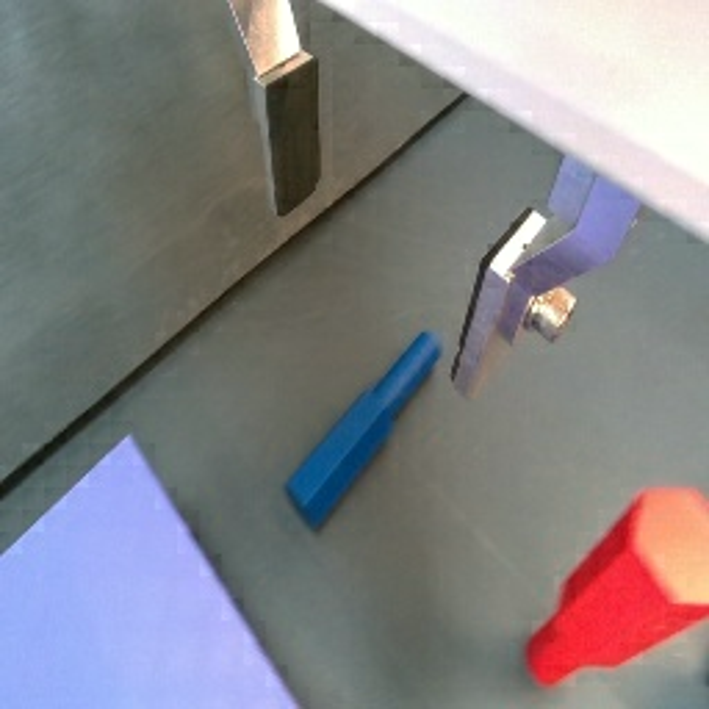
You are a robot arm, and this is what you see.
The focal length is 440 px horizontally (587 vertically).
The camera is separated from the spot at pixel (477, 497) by 21cm.
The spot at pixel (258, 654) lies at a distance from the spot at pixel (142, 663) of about 4cm.
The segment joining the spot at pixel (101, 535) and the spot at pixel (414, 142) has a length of 31cm.
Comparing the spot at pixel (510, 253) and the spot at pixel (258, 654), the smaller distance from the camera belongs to the spot at pixel (510, 253).
